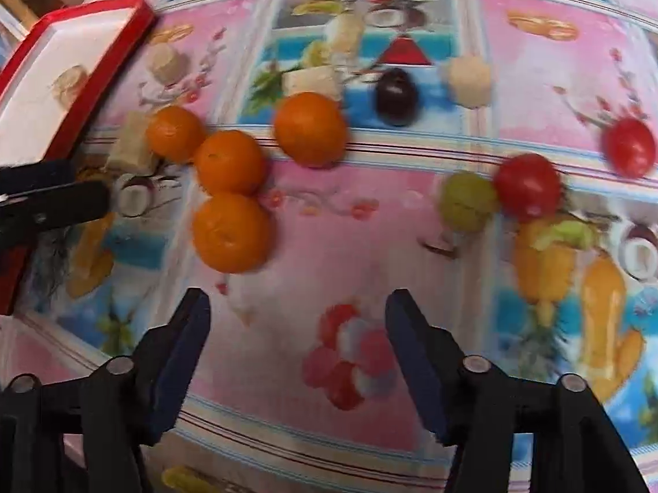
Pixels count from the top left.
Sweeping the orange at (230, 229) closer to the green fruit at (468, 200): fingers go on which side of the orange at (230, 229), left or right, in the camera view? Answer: Left.
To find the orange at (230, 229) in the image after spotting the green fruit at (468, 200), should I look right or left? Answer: Left.
